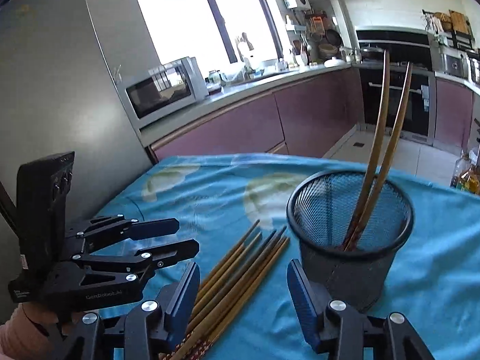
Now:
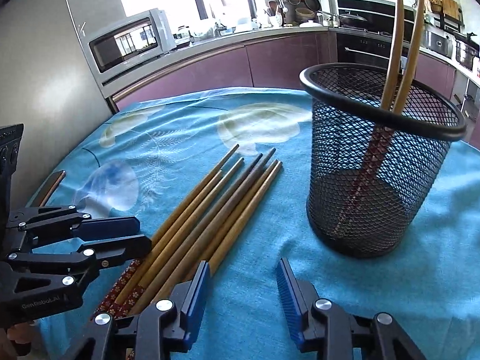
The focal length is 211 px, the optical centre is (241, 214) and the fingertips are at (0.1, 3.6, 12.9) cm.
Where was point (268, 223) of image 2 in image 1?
[273, 288]
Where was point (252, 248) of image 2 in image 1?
[260, 305]
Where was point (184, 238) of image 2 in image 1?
[213, 296]
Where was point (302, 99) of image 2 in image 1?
[315, 168]
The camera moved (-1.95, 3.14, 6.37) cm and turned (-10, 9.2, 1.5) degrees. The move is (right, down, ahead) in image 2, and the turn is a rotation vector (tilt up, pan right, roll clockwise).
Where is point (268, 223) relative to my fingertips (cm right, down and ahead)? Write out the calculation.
Same point in image 1: (273, 288)
Lens distortion: small
Without the rotation = (273, 288) rotated by (10, -9.2, -1.5) degrees = (240, 248)
Parallax in x = 240 − 268 = -28 px
Pixels from centre = 240 − 241 = -1 px
Depth = (focal length × move right − pixels from centre × move ahead) / parallax = (211 × (-1.95) − (-1) × 6.37) / (-28) = (-411.45 − (-6.37)) / (-28) = -405.08 / (-28) = 14.5 cm
Right of the camera = (x − centre x) × depth / focal length = (268 − 241) × 14.5 / 211 = 1.9 cm
Down from the camera = (y − centre y) × depth / focal length = (223 − 214) × 14.5 / 211 = 0.6 cm
From the fingertips = (right, down, depth) − fingertips = (1.9, 0.6, 14.5) − (0.1, 3.6, 12.9) = (1.8, -3.0, 1.6) cm
Between the fingers? no
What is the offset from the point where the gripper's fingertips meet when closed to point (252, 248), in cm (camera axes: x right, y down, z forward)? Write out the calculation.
Same point in image 1: (260, 305)
Lens distortion: small
Without the rotation = (260, 305) rotated by (10, -9.2, -1.5) degrees = (228, 264)
Parallax in x = 228 − 252 = -24 px
Pixels from centre = 228 − 241 = -13 px
Depth = (focal length × move right − pixels from centre × move ahead) / parallax = (211 × (-1.95) − (-13) × 6.37) / (-24) = (-411.45 − (-82.81)) / (-24) = -328.64 / (-24) = 13.7 cm
Right of the camera = (x − centre x) × depth / focal length = (252 − 241) × 13.7 / 211 = 0.7 cm
Down from the camera = (y − centre y) × depth / focal length = (248 − 214) × 13.7 / 211 = 2.2 cm
From the fingertips = (right, down, depth) − fingertips = (0.7, 2.2, 13.7) − (0.1, 3.6, 12.9) = (0.6, -1.4, 0.8) cm
Between the fingers? maybe
